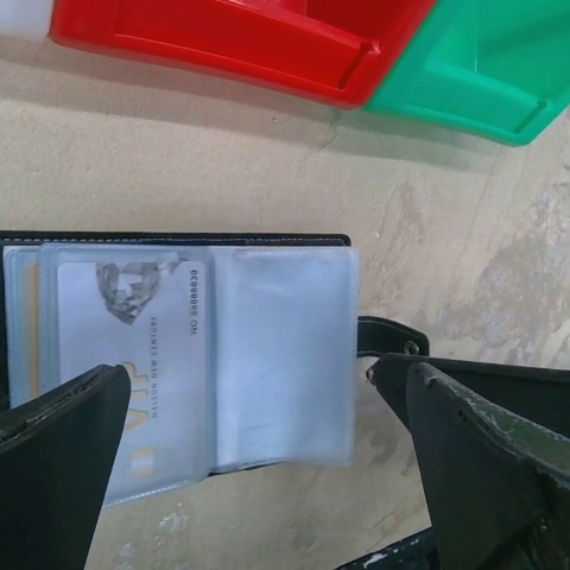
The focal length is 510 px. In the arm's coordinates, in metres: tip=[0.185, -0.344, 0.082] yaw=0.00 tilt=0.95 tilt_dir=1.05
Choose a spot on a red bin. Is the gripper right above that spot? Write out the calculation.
Red bin: pixel (316, 48)
Where the gripper would land: (184, 349)
Error right in the image ≈ 0.036 m
Error up in the image ≈ 0.110 m
Image right, in the arm's axes = (cos(yaw), sin(yaw)) = (cos(0.00), sin(0.00)) = (1.000, 0.000)
Image up, in the arm's axes = (-sin(yaw), cos(yaw)) = (0.000, 1.000)
Move = error right · image right + error up · image up = 0.036 · (1.000, 0.000) + 0.110 · (0.000, 1.000) = (0.036, 0.110) m
Target = tip + move = (0.185, -0.344) + (0.036, 0.110) = (0.221, -0.234) m
Length of the move = √(0.036² + 0.110²) = 0.116 m
Lined up (within 0.02 m)? 0.116 ≥ 0.02, so no
